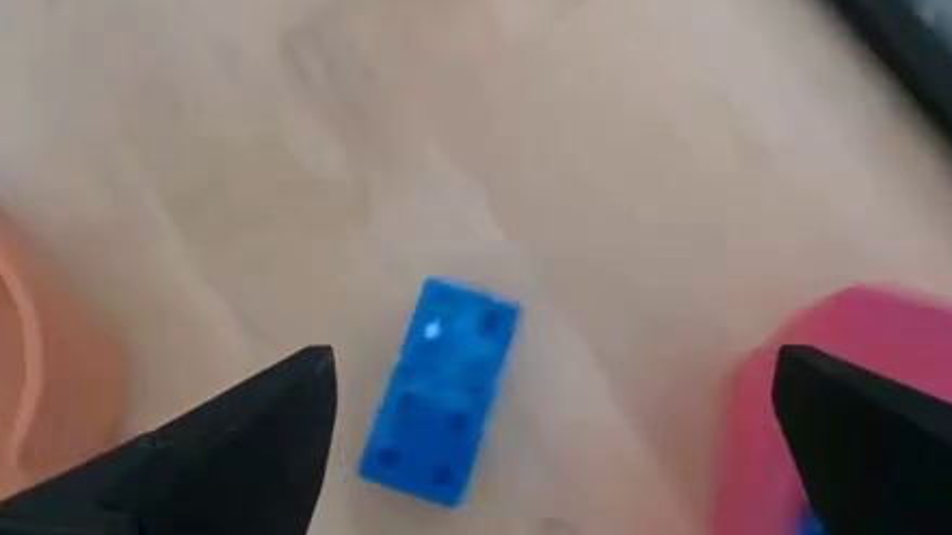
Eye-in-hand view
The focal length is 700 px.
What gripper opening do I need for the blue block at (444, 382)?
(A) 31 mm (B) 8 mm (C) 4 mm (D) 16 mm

A

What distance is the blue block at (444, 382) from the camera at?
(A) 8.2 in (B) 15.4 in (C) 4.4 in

A

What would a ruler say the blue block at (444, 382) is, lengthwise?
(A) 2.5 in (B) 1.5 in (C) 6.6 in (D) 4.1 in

A

